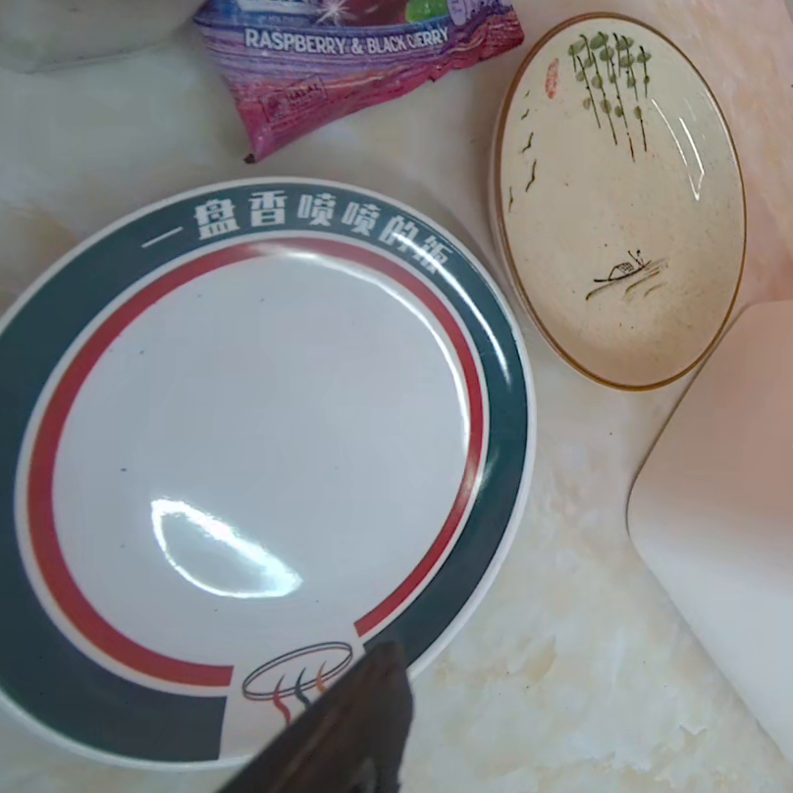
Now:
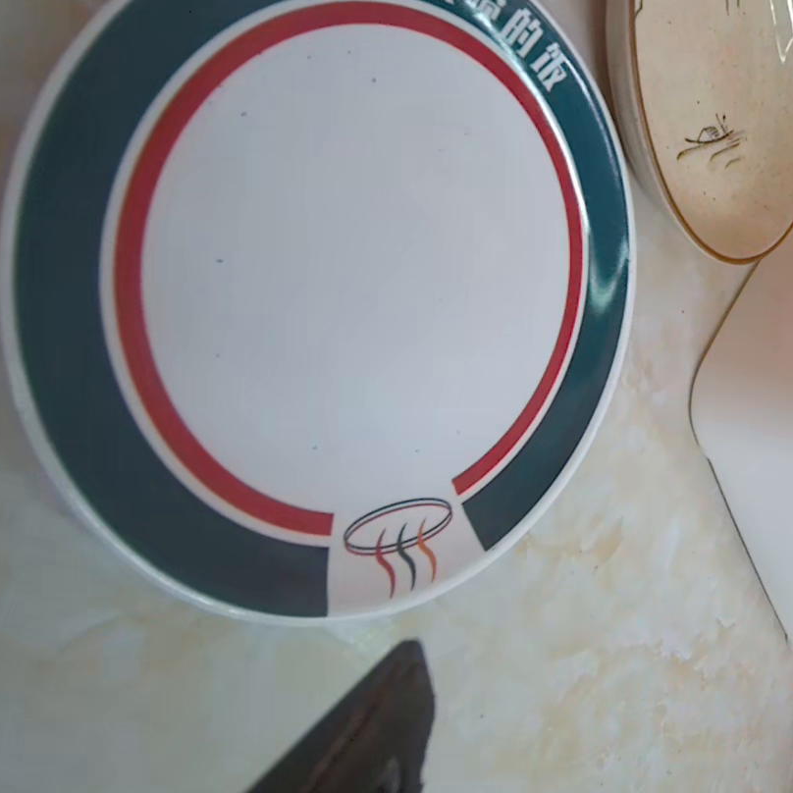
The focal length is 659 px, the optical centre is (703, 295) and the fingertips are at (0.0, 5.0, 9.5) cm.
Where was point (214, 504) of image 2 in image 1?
[116, 670]
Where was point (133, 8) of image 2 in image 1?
[42, 292]
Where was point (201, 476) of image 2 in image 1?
[104, 648]
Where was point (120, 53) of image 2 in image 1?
[29, 326]
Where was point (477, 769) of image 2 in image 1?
out of view
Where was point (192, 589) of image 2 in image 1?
[87, 747]
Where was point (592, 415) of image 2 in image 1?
[495, 552]
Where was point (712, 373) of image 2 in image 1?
[646, 487]
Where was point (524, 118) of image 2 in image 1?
[406, 305]
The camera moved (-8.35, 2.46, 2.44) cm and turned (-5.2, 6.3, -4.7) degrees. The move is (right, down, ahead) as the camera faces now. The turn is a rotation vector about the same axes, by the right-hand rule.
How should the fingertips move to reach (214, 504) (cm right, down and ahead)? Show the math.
In image 1: (116, 670)
Lens distortion: small
Without the rotation = (116, 670) rotated by (5.2, -6.3, 4.7) degrees = (-26, 577)
Shift in x = -26 − 214 = -240 px
Pixels from centre = -26 − 703 = -729 px
Depth = (focal length × move right − pixels from centre × move ahead) / shift = (659 × (-8.35) − (-729) × 2.44) / (-240) = (-5502.65 − (-1778.76)) / (-240) = -3723.89 / (-240) = 15.5 cm
Right of the camera ≈ -11.5 cm
Down from the camera ≈ 4.6 cm
From the fingertips = (right, down, depth) − fingertips = (-11.5, 4.6, 15.5) − (0.0, 5.0, 9.5) = (-11.5, -0.4, 6.0) cm
Between the fingers? no
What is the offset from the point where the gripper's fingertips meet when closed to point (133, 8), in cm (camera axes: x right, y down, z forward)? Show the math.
In image 1: (42, 292)
Lens distortion: small
Without the rotation = (42, 292) rotated by (5.2, -6.3, 4.7) degrees = (-124, 162)
Shift in x = -124 − 133 = -257 px
Pixels from centre = -124 − 703 = -827 px
Depth = (focal length × move right − pixels from centre × move ahead) / shift = (659 × (-8.35) − (-827) × 2.44) / (-257) = (-5502.65 − (-2017.88)) / (-257) = -3484.77 / (-257) = 13.6 cm
Right of the camera ≈ -11.8 cm
Down from the camera ≈ -5.5 cm
From the fingertips = (right, down, depth) − fingertips = (-11.8, -5.5, 13.6) − (0.0, 5.0, 9.5) = (-11.8, -10.5, 4.1) cm
Between the fingers? no
